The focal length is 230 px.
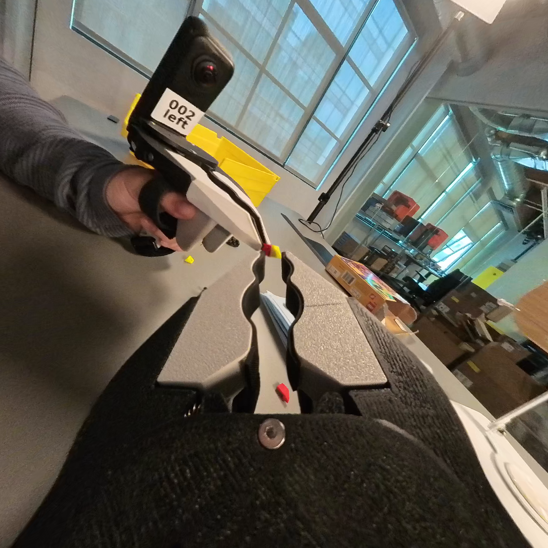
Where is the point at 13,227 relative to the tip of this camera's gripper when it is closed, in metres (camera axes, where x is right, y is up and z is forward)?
(-0.210, 0.024, 0.033)

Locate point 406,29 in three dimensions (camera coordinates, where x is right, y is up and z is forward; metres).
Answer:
(1.560, 2.889, 2.717)

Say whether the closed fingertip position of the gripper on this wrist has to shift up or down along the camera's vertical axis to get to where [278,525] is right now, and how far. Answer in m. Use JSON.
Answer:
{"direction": "down", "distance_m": 0.056}

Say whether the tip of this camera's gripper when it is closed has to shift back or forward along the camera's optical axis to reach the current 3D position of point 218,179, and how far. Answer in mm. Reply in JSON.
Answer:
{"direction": "forward", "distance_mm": 40}

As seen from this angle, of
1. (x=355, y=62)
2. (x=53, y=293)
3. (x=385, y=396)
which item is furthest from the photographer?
(x=355, y=62)

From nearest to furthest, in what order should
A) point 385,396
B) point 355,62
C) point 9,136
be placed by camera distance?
point 385,396, point 9,136, point 355,62

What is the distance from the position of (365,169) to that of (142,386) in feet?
12.254

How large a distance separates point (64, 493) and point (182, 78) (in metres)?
0.246

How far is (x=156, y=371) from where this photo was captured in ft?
0.221

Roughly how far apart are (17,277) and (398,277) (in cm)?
542.2

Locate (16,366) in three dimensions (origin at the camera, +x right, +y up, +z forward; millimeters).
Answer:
(-137, -49, 122)

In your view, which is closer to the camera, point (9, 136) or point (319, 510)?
point (319, 510)

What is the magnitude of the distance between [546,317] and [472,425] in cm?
18.3

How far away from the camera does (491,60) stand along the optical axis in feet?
7.967

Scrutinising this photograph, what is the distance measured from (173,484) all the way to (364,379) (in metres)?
0.050

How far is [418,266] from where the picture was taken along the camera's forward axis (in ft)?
15.632

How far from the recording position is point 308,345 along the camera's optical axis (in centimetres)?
7.5

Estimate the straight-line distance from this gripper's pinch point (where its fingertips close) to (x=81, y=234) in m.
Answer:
0.197

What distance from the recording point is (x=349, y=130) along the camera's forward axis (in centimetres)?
322.4

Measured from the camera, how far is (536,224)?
183.01 inches

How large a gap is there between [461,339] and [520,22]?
10.222ft

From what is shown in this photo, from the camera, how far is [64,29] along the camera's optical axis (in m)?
1.747

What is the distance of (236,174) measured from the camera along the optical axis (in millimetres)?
444

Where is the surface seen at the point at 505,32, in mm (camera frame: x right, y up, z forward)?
(2302, 2401, 2290)

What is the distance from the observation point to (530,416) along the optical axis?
2.951m

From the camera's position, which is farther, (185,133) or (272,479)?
(185,133)

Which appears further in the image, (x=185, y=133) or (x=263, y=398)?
(x=185, y=133)
